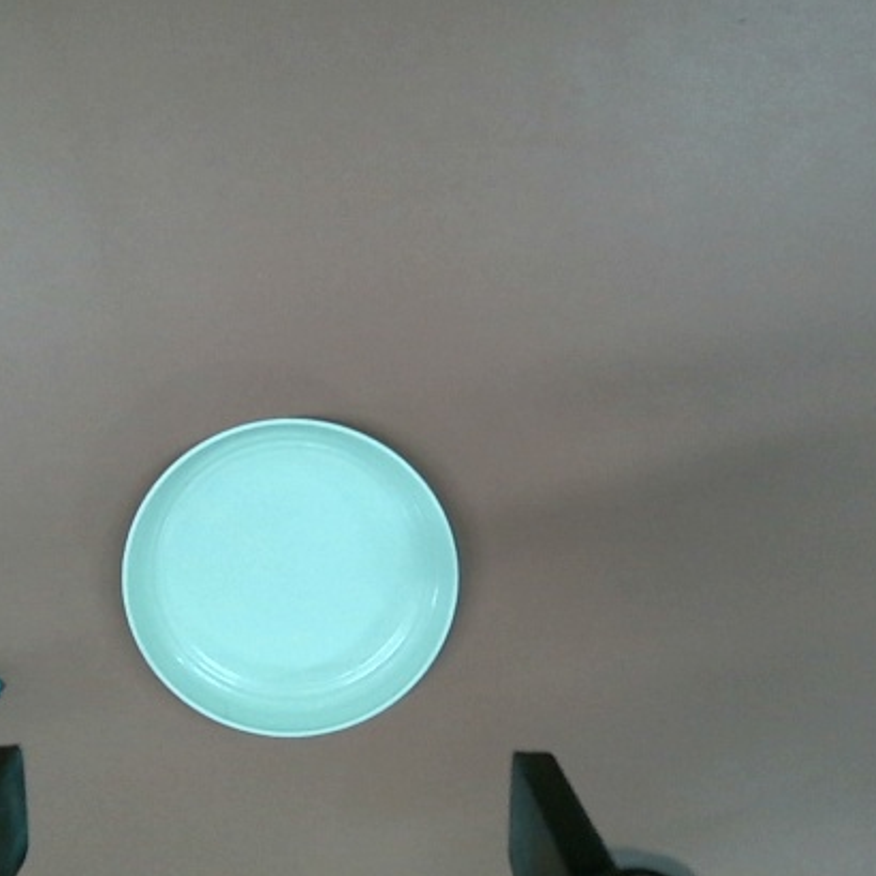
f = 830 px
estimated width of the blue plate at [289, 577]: 7.8 inches
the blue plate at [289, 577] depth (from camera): 20.1 inches
